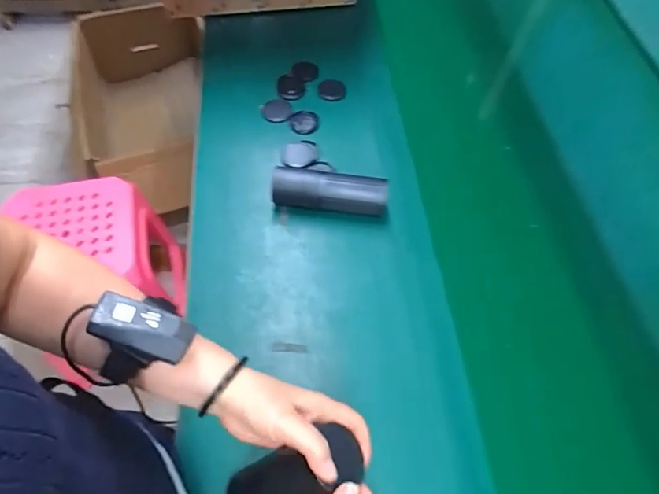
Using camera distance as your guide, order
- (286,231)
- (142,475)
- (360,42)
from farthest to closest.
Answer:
1. (360,42)
2. (286,231)
3. (142,475)

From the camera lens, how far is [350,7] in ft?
3.05

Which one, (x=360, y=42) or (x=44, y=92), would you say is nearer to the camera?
(x=360, y=42)

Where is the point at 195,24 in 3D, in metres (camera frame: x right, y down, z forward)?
(-0.456, -0.758, 1.471)

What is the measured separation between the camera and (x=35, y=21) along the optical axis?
194.5 centimetres

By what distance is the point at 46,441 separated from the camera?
170 millimetres

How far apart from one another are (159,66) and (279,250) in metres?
1.35

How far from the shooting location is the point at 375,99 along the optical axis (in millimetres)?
760

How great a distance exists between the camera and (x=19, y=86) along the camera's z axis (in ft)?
6.00

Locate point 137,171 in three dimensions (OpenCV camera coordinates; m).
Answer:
(-0.523, -0.205, 1.163)

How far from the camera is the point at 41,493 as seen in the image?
16.2cm

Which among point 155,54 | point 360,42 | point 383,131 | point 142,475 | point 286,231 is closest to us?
point 142,475

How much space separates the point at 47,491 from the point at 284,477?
10.37 inches

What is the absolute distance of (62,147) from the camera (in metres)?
1.66

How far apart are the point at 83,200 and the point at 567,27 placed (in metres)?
1.23

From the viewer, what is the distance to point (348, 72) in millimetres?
813

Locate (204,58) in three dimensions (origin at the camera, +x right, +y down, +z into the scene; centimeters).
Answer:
(-24.6, -37.0, 84.8)

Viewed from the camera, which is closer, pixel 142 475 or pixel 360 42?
pixel 142 475

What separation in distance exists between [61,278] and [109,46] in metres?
1.60

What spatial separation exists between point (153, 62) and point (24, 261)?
1557mm

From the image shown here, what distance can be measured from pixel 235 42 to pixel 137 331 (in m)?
0.75

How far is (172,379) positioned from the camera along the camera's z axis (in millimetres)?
345

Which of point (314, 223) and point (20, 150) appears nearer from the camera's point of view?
point (314, 223)
